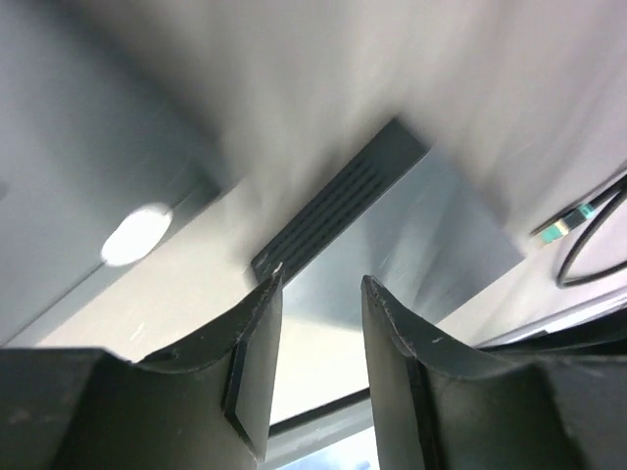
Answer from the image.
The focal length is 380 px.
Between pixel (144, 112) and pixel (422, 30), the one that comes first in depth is pixel (144, 112).
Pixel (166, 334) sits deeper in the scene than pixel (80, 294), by 0.077 metres.
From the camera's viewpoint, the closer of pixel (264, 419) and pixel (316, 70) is pixel (264, 419).
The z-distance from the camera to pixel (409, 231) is 0.175 metres.
